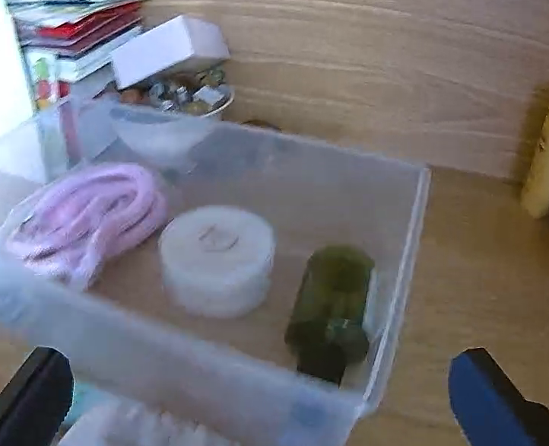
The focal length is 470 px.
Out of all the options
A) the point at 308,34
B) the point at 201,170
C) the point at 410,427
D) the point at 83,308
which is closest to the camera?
the point at 83,308

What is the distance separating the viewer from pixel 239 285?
0.789 ft

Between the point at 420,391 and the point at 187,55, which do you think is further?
the point at 187,55

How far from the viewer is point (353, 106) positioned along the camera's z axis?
38.9 centimetres

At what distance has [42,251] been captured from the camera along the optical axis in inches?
9.92

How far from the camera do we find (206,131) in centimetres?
28.8

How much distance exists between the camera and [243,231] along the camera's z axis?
265mm

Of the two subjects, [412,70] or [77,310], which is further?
[412,70]

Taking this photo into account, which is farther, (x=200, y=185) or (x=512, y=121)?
(x=512, y=121)

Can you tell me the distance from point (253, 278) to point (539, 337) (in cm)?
17.7

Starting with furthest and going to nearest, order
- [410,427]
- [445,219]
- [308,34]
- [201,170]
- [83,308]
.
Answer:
1. [308,34]
2. [445,219]
3. [201,170]
4. [410,427]
5. [83,308]

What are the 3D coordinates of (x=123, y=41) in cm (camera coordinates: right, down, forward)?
(-12.6, -15.3, 36.0)

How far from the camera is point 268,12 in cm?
36.2

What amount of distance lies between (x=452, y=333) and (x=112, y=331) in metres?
0.18

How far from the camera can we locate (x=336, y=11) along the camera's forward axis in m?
0.35

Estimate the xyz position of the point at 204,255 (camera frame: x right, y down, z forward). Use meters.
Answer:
(-0.038, 0.017, 0.250)

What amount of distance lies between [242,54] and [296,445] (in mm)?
322

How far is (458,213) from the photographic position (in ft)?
1.13

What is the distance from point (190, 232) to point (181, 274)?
3.0 cm

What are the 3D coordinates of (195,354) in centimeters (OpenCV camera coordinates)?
(-2.6, 4.4, 15.1)

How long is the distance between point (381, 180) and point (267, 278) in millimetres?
85

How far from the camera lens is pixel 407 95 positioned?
0.37 m

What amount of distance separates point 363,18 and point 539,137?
0.17 meters
